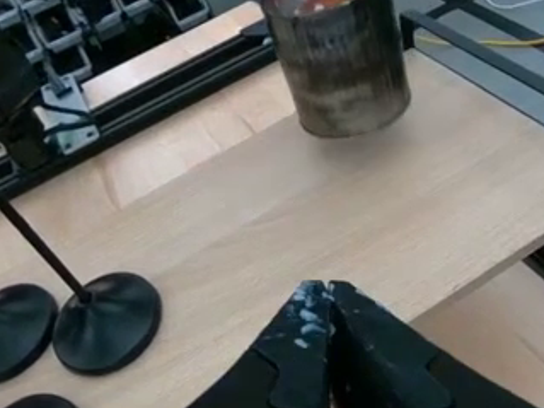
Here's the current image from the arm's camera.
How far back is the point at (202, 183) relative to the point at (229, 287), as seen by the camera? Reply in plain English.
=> The depth offset of the point at (202, 183) relative to the point at (229, 287) is 68 millimetres.
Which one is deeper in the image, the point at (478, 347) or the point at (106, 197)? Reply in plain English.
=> Measured from the camera, the farther of the point at (106, 197) and the point at (478, 347) is the point at (106, 197).
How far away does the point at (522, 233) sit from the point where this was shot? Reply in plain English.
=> Looking through the camera, the point at (522, 233) is about 309 millimetres away.
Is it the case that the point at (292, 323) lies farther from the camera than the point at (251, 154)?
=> No.
